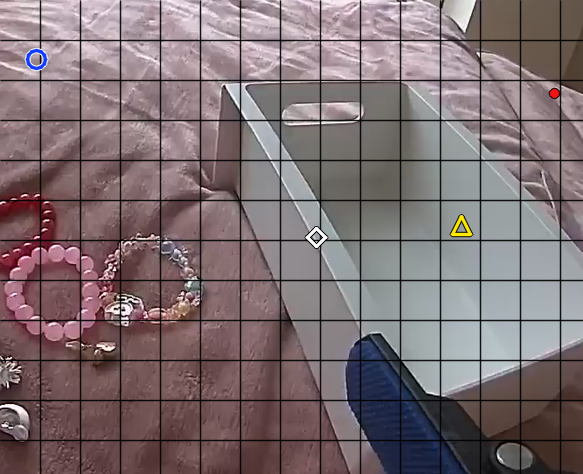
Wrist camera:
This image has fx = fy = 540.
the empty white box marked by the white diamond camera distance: 292 millimetres
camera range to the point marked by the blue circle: 511 millimetres
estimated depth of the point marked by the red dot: 1012 millimetres
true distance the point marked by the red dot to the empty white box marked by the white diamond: 954 millimetres
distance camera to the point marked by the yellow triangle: 425 millimetres
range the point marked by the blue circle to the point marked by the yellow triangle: 459 millimetres
